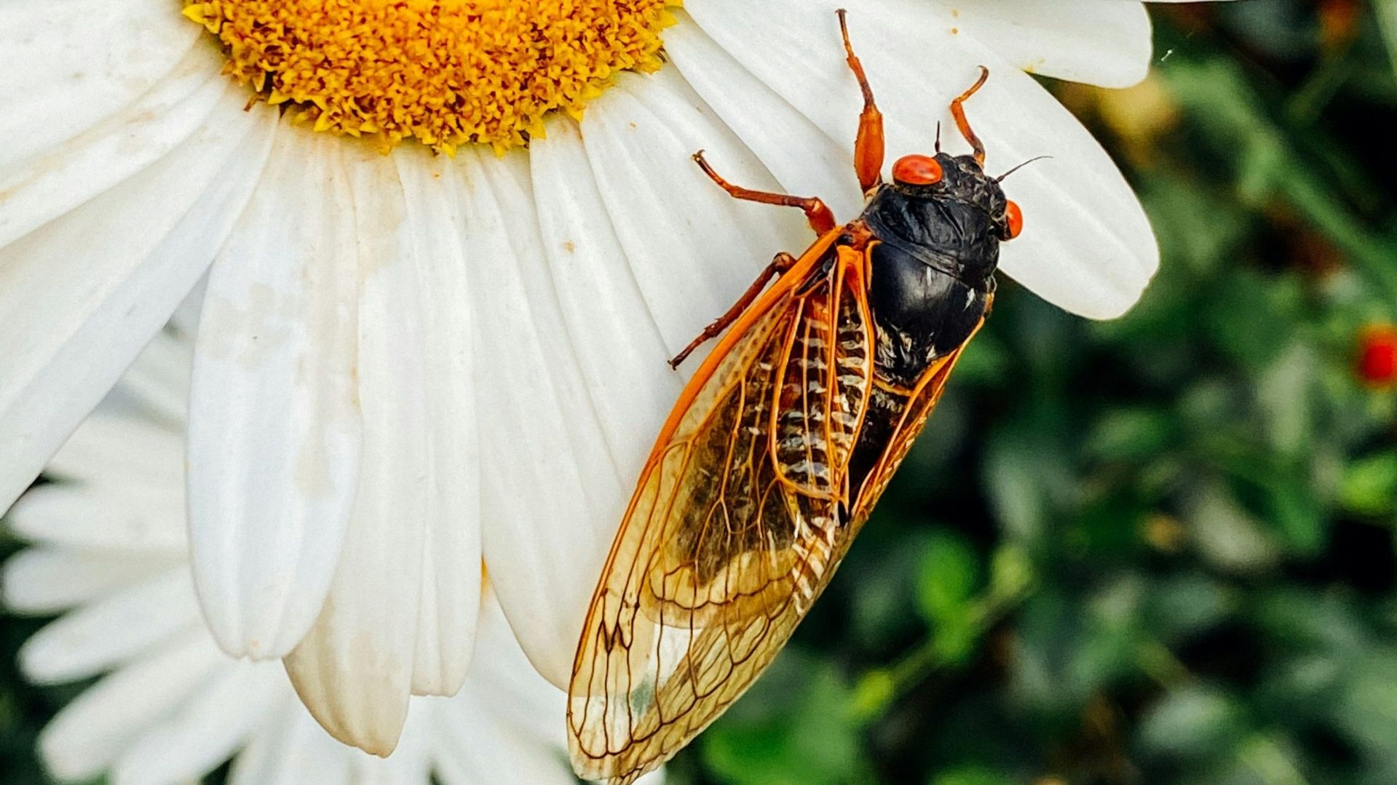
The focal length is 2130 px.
est. length of the cicada seen at <785, 446> = 4.2 centimeters
the cicada seen at <785, 446> observed depth = 11.1 centimeters
camera range to the white petal seen at <387, 492> = 10.9 centimeters
the cicada seen at <785, 446> width (real) = 1.3 centimeters
the cicada seen at <785, 446> → the white petal seen at <387, 492> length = 2.1 centimeters
